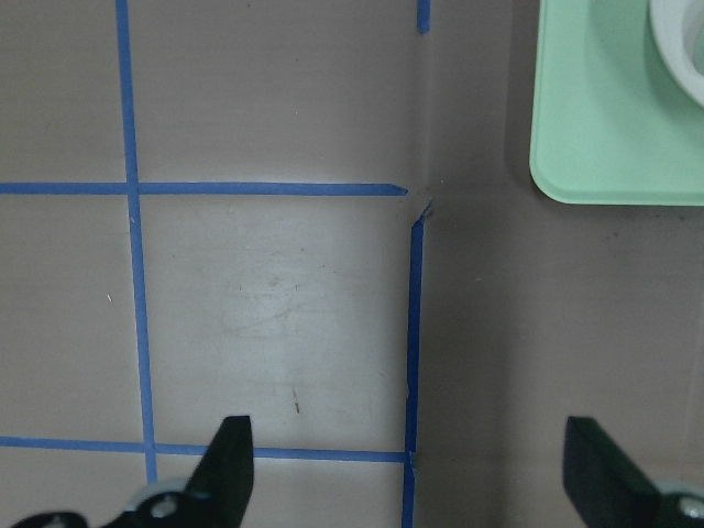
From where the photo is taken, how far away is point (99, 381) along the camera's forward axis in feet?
1.506

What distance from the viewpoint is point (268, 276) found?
43.6cm

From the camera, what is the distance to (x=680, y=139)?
0.398 m

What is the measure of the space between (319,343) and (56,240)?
245mm

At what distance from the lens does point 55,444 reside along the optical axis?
471 millimetres

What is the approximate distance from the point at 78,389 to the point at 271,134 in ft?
0.951

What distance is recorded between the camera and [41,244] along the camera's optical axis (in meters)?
0.441

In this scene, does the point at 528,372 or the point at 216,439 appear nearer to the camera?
the point at 216,439

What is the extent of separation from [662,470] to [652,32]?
0.367 meters

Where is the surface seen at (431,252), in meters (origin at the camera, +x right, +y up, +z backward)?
(0.063, 0.009, -0.425)

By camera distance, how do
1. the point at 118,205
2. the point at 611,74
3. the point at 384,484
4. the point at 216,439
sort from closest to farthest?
1. the point at 216,439
2. the point at 611,74
3. the point at 118,205
4. the point at 384,484

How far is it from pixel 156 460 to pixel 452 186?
0.364 meters

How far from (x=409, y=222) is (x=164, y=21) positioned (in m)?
0.255

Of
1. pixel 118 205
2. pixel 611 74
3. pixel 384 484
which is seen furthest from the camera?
pixel 384 484

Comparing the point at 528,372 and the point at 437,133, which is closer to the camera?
the point at 437,133

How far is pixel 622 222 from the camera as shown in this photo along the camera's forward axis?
41.4cm

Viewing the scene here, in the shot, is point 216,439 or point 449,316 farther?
point 449,316

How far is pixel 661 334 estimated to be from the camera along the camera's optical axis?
1.401 ft

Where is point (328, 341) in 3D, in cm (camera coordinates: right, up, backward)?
(-2.5, -6.8, -44.2)

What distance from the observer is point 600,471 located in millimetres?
124

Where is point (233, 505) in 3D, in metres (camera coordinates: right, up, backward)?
(-0.031, -0.061, -0.128)

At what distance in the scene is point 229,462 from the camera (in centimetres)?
12.4

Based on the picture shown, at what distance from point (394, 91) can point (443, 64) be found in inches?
1.73
